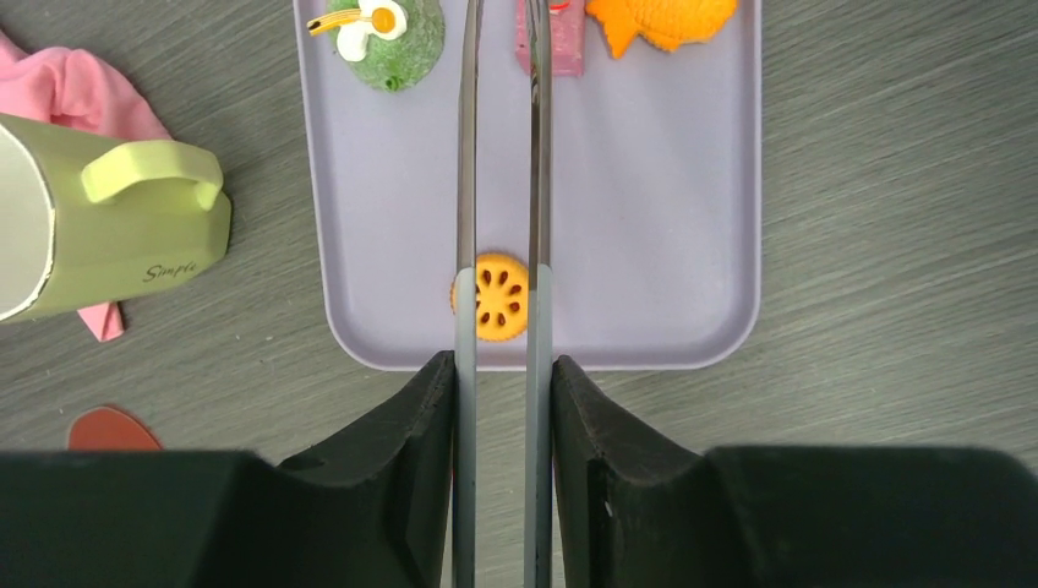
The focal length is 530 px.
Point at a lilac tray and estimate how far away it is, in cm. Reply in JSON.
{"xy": [657, 115], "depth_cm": 25.1}
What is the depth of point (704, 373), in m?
0.267
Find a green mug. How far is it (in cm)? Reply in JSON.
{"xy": [113, 205], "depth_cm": 21.7}
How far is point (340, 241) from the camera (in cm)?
29.0
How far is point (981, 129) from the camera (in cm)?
22.9
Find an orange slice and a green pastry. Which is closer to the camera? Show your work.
Orange slice: at (502, 278), depth ≈ 27.2 cm
Green pastry: at (391, 45), depth ≈ 24.1 cm
Compare the depths: 24.1 < 27.2
Closer: green pastry
